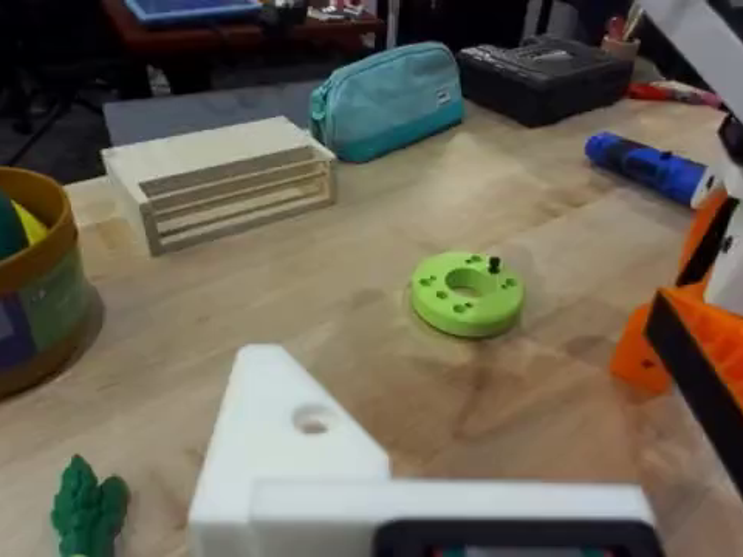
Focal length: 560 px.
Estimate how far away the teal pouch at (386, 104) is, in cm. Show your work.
Actual span ≈ 10.6 cm
Edge pixels: (367, 57), (403, 146)
Apparent span = sqrt((403 - 367)^2 + (146 - 57)^2) = 96 px
Depth = focal length * actual span / apparent span = 560 * 10.6 / 96 = 61.8 cm
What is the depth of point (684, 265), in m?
0.380
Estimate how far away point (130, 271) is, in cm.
45.9
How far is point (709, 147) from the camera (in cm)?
74.2
